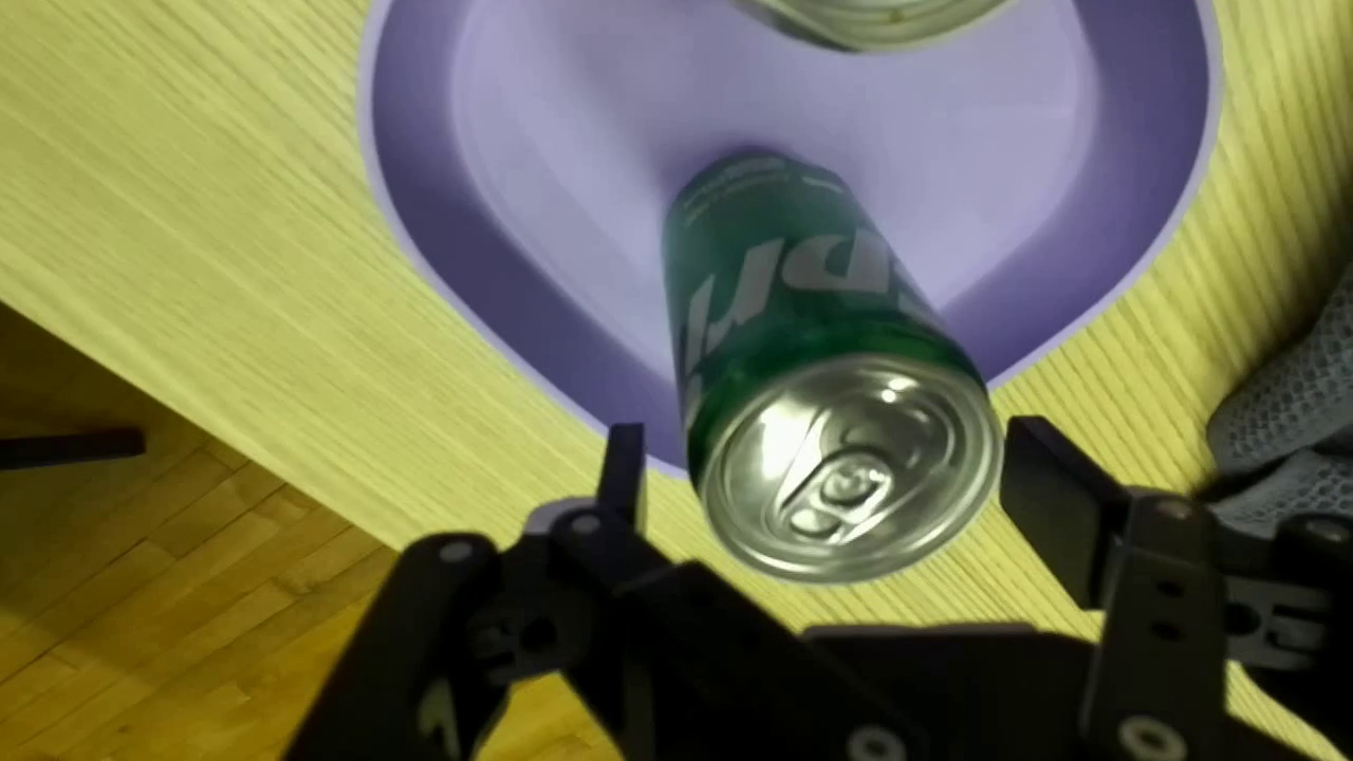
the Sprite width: 5.0 centimeters.
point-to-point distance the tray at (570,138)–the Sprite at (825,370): 11.9 centimeters.
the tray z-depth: 21.2 centimeters.
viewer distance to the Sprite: 12.8 centimeters.
